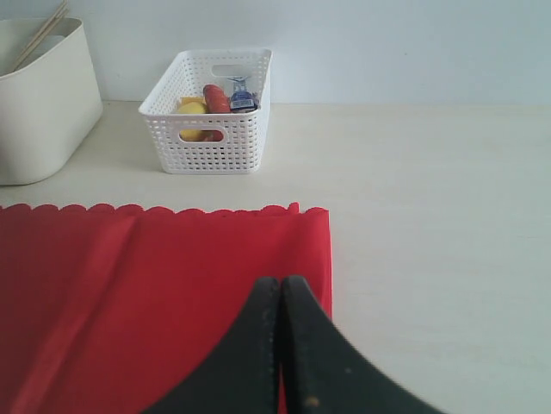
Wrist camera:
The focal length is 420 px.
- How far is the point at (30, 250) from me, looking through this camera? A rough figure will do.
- 42 cm
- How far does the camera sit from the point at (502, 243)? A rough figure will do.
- 43 cm
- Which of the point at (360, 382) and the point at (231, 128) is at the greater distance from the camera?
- the point at (231, 128)
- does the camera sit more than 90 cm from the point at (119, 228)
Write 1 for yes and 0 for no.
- 0
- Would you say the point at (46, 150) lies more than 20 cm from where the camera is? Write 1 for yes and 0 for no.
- 1
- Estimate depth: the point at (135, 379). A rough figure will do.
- 32 cm
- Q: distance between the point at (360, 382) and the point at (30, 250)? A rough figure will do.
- 44 cm
